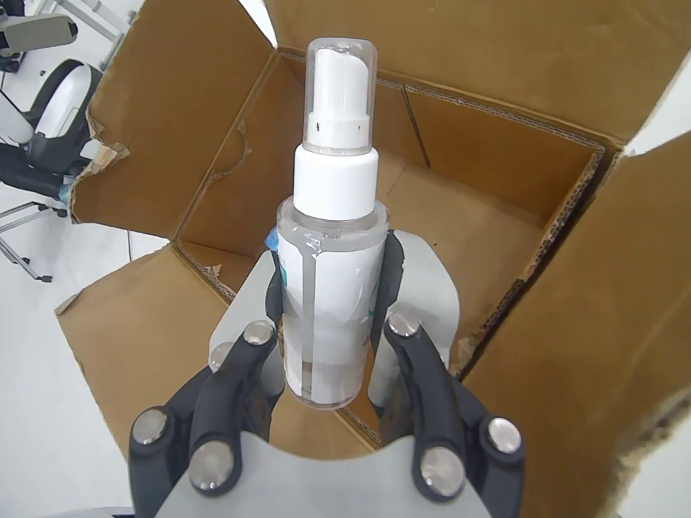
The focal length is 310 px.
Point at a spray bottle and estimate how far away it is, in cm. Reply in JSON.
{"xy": [333, 227], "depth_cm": 9.9}
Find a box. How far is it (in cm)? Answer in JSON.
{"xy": [525, 56], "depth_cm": 16.3}
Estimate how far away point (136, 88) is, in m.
0.229
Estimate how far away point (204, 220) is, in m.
0.342
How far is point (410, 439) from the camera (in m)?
0.063
